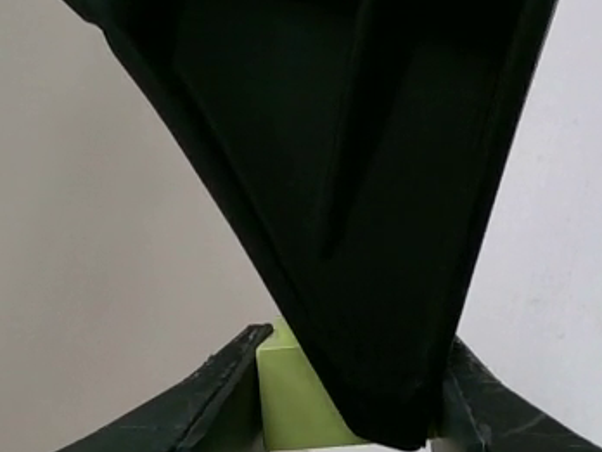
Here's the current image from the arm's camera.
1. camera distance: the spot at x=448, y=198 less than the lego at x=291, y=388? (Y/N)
Y
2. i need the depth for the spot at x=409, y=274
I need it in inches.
4.0 in
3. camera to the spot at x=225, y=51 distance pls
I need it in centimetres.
10.4 cm
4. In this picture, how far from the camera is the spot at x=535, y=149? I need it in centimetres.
53.8 cm
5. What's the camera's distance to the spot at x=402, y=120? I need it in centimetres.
9.6 cm
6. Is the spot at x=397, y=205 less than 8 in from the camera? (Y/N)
Y
